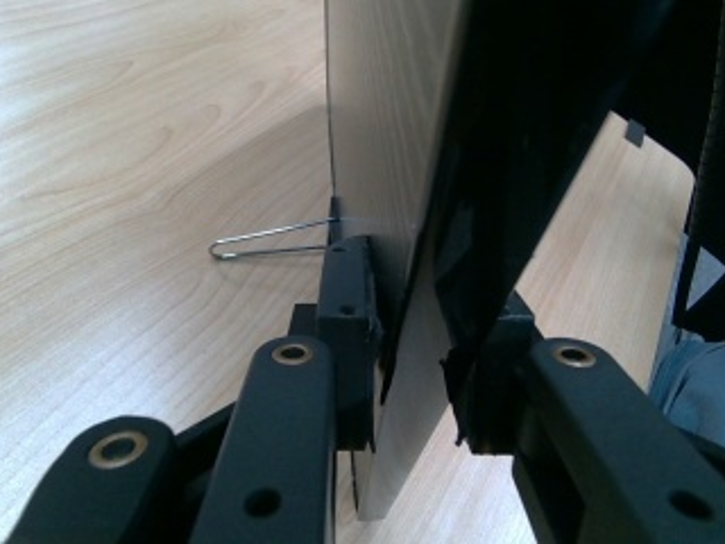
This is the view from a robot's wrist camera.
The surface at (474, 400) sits 8.2 cm from the camera.
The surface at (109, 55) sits 32.9 cm from the camera.
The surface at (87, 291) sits 23.6 cm from the camera.
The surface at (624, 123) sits 54.7 cm from the camera.
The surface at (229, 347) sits 24.7 cm from the camera.
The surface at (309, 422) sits 6.2 cm from the camera.
